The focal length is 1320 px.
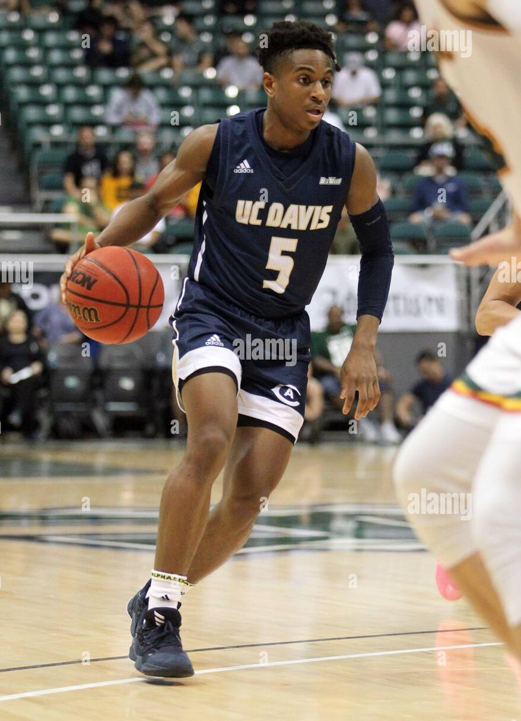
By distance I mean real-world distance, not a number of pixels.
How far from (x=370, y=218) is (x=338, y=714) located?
77.1 inches

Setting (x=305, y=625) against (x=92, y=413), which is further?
(x=92, y=413)

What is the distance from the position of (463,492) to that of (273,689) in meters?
1.47

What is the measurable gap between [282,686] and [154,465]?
8.11 meters

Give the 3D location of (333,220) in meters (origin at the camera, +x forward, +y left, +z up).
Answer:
(4.77, -0.27, 0.51)

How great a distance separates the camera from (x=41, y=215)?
49.3 feet

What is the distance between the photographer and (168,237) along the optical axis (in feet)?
49.9

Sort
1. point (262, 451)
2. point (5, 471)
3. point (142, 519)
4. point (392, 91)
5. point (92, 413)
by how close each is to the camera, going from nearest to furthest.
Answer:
1. point (262, 451)
2. point (142, 519)
3. point (5, 471)
4. point (92, 413)
5. point (392, 91)

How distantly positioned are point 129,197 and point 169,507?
36.6 ft

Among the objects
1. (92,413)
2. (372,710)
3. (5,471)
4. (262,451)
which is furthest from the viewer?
(92,413)

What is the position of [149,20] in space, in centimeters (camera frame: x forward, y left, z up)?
(1950, 163, 501)

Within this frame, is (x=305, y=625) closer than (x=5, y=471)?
Yes

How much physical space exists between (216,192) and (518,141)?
2201mm

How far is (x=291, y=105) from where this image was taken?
15.0 ft

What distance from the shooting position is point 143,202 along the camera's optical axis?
4.71 m

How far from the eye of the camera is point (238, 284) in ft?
15.1

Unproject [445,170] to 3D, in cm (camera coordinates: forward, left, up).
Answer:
(1629, -229, 235)

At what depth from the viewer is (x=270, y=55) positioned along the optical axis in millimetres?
4628

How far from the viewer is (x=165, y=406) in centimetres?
1485

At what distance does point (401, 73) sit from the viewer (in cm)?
1936

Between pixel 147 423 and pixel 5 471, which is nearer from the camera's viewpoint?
pixel 5 471

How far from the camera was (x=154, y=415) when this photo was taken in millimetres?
14833

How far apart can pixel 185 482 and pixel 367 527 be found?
4049 mm
